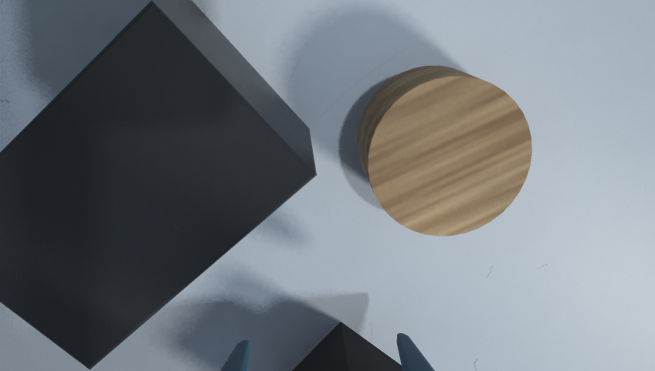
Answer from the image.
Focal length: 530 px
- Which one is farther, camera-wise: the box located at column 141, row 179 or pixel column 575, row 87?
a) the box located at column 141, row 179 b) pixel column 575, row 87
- b
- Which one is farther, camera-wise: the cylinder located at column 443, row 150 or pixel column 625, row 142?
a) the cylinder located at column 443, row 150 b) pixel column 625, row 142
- b
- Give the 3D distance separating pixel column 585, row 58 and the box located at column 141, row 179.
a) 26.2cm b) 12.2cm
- b
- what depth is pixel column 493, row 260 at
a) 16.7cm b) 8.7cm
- a
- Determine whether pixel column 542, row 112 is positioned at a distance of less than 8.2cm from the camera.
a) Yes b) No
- b
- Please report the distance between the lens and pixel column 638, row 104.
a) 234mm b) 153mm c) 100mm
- b
